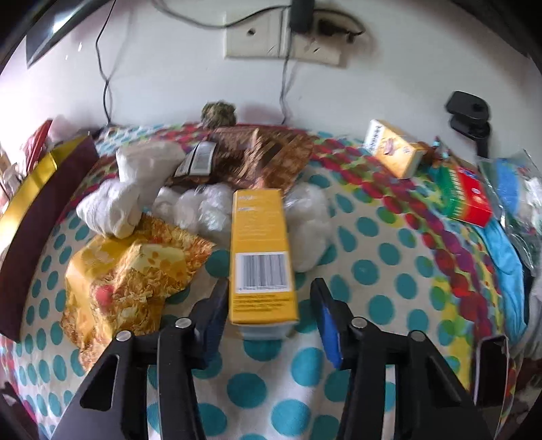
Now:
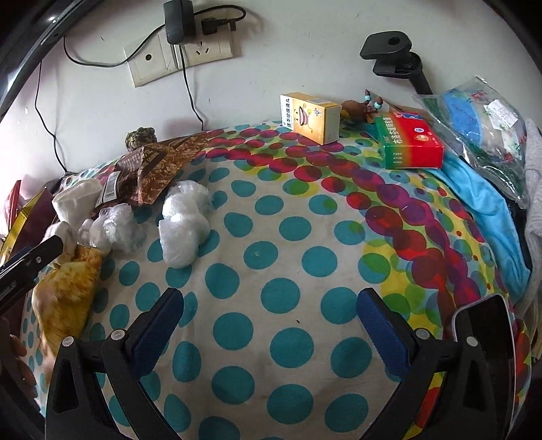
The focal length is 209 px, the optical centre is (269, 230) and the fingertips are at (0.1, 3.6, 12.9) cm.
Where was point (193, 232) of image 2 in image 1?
[324, 241]
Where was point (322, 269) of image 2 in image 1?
[408, 293]
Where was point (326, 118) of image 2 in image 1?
[413, 158]
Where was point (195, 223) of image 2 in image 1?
[326, 233]
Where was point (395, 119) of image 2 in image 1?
[458, 174]
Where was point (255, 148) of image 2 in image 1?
[345, 164]
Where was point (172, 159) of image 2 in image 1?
[287, 154]
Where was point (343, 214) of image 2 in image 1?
[420, 250]
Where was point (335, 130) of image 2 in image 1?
[412, 169]
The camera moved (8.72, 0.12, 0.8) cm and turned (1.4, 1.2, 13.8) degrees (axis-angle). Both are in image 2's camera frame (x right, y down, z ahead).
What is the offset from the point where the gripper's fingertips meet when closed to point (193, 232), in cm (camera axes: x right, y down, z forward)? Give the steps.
Same point in image 1: (324, 241)
Lens distortion: small
With the camera's turn undone = (324, 241) rotated by (-1.4, -1.2, -13.8) degrees = (321, 233)
Parallax in x = 321 − 193 = 128 px
Pixels from centre = 321 − 269 = 52 px
Depth = (focal length × move right − pixels from centre × move ahead) / parallax = (209 × 8.72 − 52 × 0.8) / 128 = (1822.48 − 41.6) / 128 = 1780.88 / 128 = 13.9 cm
Right of the camera ≈ -5.4 cm
Down from the camera ≈ 0.2 cm
Offset = (right, down, depth) − fingertips = (-5.4, 0.2, 13.9) − (0.1, 3.6, 12.9) = (-5.5, -3.4, 1.0) cm
Is that point where the fingertips would close? no
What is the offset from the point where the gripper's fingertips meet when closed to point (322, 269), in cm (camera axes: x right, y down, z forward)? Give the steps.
Same point in image 1: (408, 293)
Lens distortion: too large to triangulate
Depth by eye ≈ 13.4 cm
Right of the camera = (x − centre x) × depth / focal length = (322 − 269) × 13.4 / 209 = 3.4 cm
Down from the camera = (y − centre y) × depth / focal length = (269 − 230) × 13.4 / 209 = 2.5 cm
Offset = (right, down, depth) − fingertips = (3.4, 2.5, 13.4) − (0.1, 3.6, 12.9) = (3.3, -1.1, 0.5) cm
Is that point where the fingertips would close? maybe
